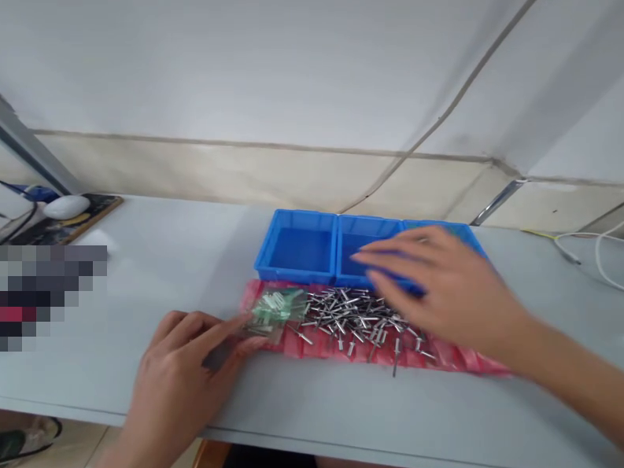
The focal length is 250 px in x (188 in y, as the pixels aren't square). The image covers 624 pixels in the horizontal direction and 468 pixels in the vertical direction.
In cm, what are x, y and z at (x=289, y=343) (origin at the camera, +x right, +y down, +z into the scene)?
(-2.3, 15.0, 25.3)

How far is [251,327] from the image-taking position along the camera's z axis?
0.267 metres

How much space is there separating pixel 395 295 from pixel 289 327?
0.128 meters

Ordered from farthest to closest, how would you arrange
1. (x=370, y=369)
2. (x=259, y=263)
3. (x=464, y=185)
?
(x=464, y=185)
(x=259, y=263)
(x=370, y=369)

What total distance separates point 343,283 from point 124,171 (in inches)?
21.93

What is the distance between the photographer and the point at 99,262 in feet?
1.150

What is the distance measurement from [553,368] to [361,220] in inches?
11.00

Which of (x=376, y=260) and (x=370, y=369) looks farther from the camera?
(x=370, y=369)

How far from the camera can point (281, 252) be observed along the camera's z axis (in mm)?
379

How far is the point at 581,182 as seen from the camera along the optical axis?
1.290 feet

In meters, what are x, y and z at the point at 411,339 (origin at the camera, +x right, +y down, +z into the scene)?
(0.106, 0.150, 0.268)

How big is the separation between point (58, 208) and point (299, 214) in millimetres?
389

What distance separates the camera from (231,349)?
0.230 meters

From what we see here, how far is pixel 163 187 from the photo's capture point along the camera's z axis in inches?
21.39

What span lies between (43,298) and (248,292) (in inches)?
10.63

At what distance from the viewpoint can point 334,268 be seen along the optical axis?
0.991ft

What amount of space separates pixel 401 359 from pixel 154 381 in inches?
8.86

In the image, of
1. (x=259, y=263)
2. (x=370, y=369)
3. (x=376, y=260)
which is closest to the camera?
(x=376, y=260)

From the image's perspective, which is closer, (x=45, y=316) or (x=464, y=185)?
(x=45, y=316)

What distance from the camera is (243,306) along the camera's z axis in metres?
0.290

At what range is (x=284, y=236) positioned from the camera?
403 millimetres

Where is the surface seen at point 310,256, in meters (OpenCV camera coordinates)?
(-0.003, 0.046, 0.383)
